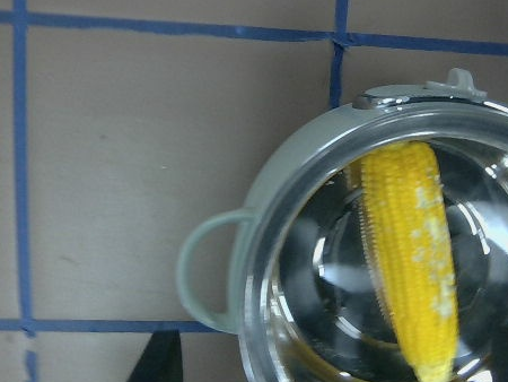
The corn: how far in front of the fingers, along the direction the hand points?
roughly 19 centimeters

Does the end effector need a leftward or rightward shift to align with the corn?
right

